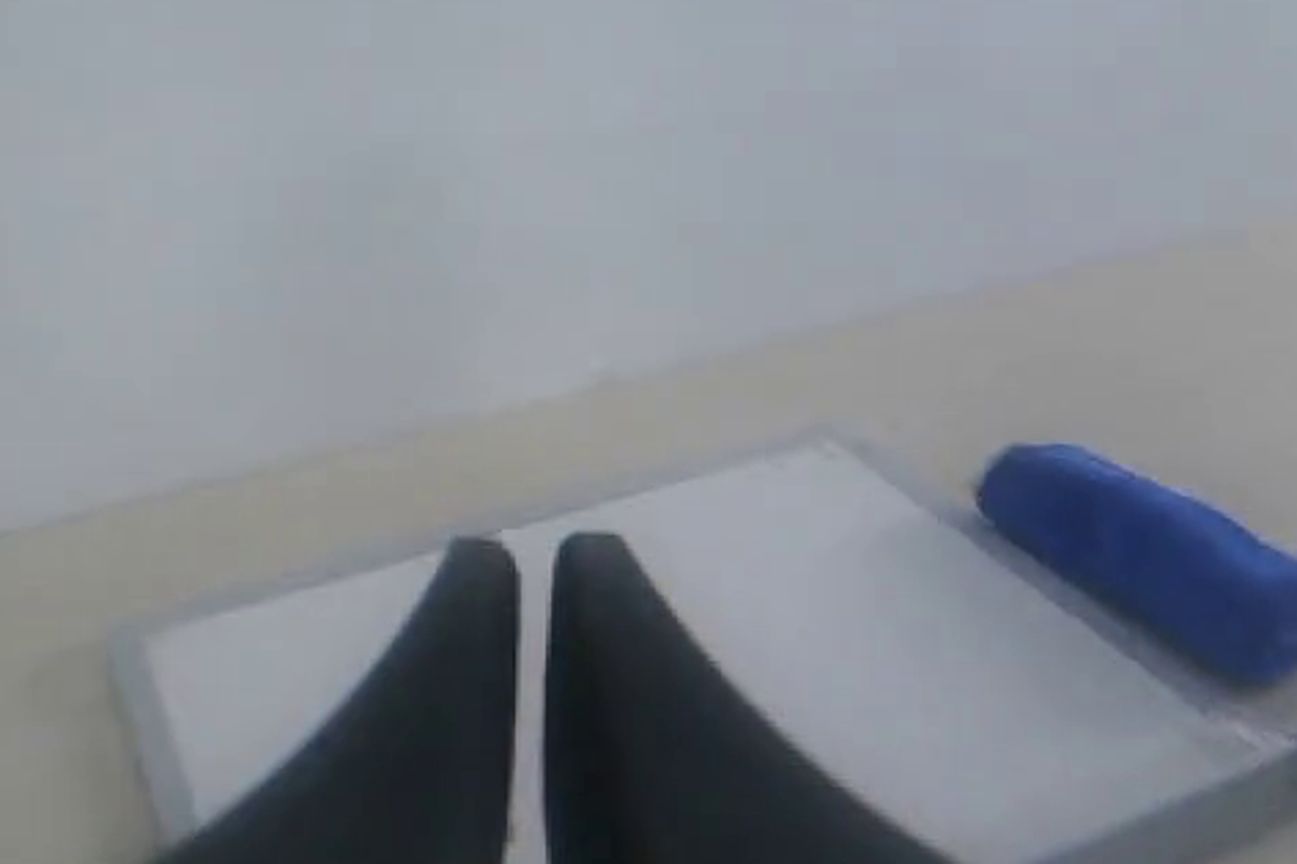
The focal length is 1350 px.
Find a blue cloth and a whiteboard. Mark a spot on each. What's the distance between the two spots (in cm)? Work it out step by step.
Blue cloth: at (1164, 558), depth ≈ 58.6 cm
Whiteboard: at (876, 659), depth ≈ 57.5 cm
Difference across the image ≈ 13.3 cm
Depth difference = 58.6 - 57.5 = 1.1 cm
Total distance = √(difference across the image² + depth difference²) = √(13.3² + 1.1²) = 13.3 cm
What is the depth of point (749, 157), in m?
0.783
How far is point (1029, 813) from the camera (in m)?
0.498
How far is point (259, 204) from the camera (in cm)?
67.6
